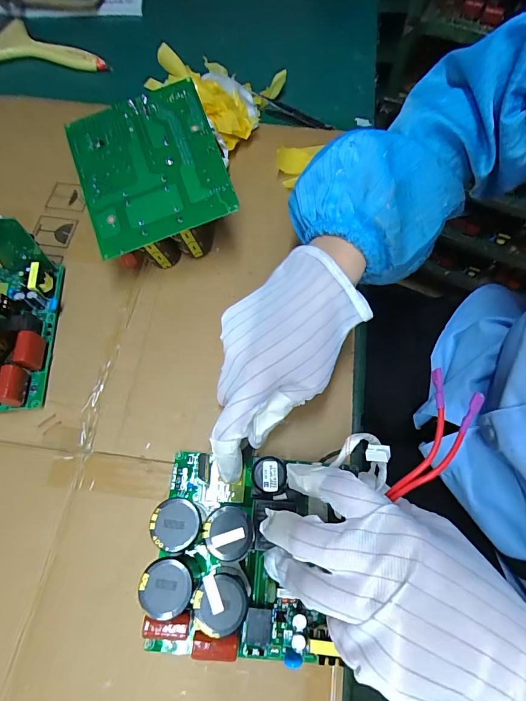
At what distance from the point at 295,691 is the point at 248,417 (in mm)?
170

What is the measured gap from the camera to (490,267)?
96.1 centimetres

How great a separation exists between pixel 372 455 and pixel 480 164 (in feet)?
0.762

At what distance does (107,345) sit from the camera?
1.077 ft

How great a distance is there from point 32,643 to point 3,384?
174 millimetres

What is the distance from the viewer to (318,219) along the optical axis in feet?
0.927

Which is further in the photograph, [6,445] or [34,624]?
[6,445]

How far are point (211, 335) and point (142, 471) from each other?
0.123 meters

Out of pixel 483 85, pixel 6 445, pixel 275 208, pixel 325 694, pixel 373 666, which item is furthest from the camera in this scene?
pixel 275 208

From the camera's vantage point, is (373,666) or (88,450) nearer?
(373,666)

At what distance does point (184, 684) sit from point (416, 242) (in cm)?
32.7

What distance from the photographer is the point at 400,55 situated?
600 millimetres

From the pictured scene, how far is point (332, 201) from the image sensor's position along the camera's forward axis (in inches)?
10.87

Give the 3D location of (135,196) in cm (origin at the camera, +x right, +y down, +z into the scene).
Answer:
(-10.8, -13.1, 32.3)

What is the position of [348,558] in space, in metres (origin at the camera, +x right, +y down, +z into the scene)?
(0.042, 0.103, 0.189)

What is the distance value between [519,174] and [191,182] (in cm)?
25.6

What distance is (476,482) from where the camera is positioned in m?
0.344

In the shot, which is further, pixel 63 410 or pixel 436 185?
pixel 63 410

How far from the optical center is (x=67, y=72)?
19.83 inches

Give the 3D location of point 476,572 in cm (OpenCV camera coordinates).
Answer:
(10.6, 11.0, 19.0)

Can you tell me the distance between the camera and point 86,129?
34.2 cm

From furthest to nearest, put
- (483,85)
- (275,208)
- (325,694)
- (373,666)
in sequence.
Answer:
(275,208), (483,85), (325,694), (373,666)

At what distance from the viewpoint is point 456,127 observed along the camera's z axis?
0.271 meters
